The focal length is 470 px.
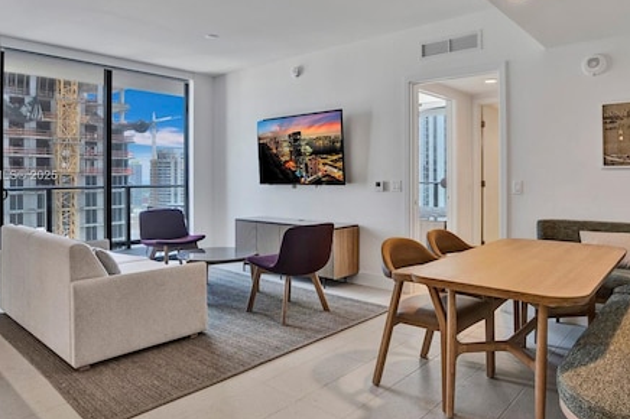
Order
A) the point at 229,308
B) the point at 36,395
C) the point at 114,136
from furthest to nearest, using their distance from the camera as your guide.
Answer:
1. the point at 114,136
2. the point at 229,308
3. the point at 36,395

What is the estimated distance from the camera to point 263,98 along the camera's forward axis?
619 centimetres

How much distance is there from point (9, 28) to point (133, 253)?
293cm

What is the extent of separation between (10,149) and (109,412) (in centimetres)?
404

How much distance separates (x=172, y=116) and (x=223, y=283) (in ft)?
9.36

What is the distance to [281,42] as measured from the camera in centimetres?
513

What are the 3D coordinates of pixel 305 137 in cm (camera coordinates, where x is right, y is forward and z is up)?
(-11, 554, 86)

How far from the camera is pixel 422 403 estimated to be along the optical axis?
252cm

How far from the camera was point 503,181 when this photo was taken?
13.4ft

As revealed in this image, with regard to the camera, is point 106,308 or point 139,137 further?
point 139,137

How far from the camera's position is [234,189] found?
672 centimetres

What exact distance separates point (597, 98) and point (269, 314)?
10.5ft

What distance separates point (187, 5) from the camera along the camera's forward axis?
401 cm

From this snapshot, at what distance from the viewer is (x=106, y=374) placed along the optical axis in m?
2.94

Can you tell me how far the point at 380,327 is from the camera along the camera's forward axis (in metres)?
3.78

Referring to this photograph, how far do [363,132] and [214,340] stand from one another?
2.72m

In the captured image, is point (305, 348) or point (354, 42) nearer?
point (305, 348)

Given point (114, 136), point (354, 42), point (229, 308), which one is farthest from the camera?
point (114, 136)

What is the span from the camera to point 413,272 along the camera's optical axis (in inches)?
92.6

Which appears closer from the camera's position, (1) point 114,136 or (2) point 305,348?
(2) point 305,348

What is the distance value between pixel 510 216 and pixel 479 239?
2.31 meters

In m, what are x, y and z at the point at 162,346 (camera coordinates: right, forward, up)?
(-1.05, 3.38, -0.94)

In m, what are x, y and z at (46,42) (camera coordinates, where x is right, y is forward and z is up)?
(-2.98, 5.26, 1.87)
